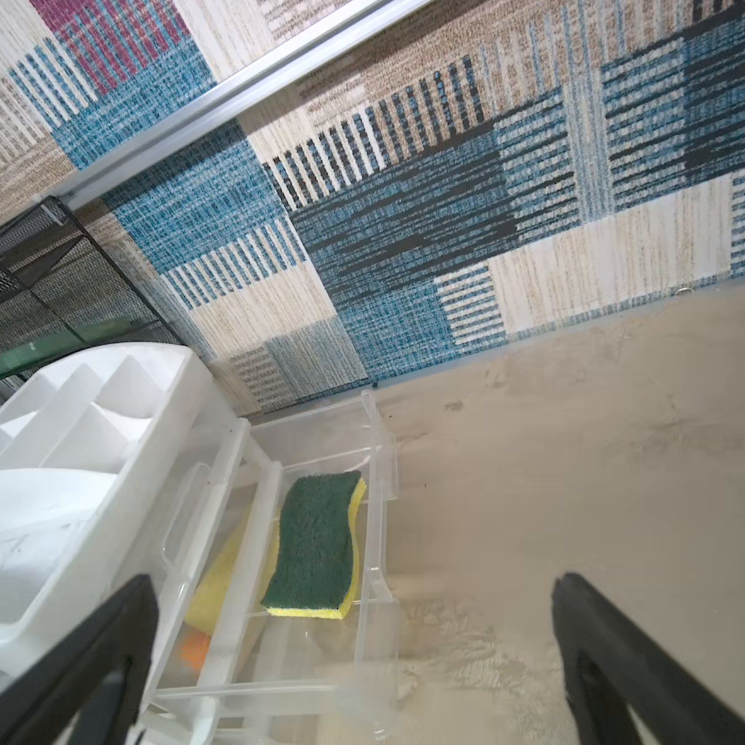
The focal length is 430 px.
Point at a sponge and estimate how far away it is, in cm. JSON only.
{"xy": [314, 583], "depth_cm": 32.2}
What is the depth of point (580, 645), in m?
0.09
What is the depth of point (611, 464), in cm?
38.8
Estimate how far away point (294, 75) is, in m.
0.41
